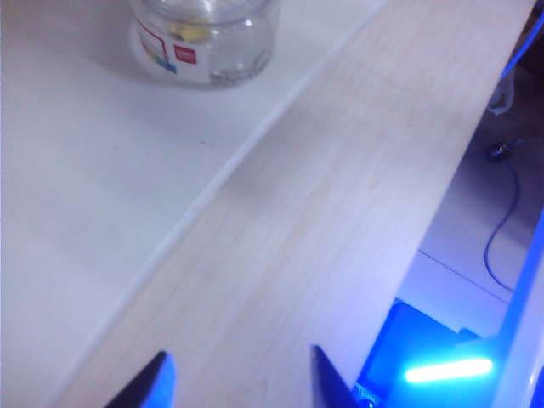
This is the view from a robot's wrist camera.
<question>Where do I need to move, side to side and up and down, to be pointing at the jar at x=205, y=38?
Options: 0.04 m right / 0.05 m up | 0.04 m right / 0.05 m down | 0.04 m left / 0.05 m up | 0.04 m left / 0.05 m down</question>
<answer>0.04 m left / 0.05 m up</answer>
<question>Robot, how far forward along the gripper's pointing direction is the jar at x=205, y=38 from your fingertips?
Options: 0.20 m | 0.47 m | 0.31 m | 0.13 m</question>
<answer>0.20 m</answer>
